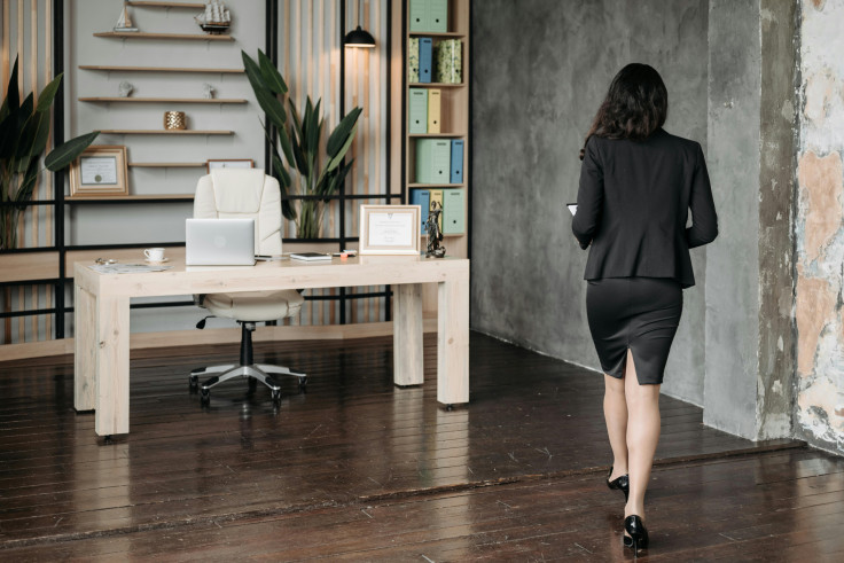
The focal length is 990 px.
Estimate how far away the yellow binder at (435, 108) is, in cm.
700.4
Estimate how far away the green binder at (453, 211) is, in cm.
710.9
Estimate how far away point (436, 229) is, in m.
5.109
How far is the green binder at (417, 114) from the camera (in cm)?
694.1
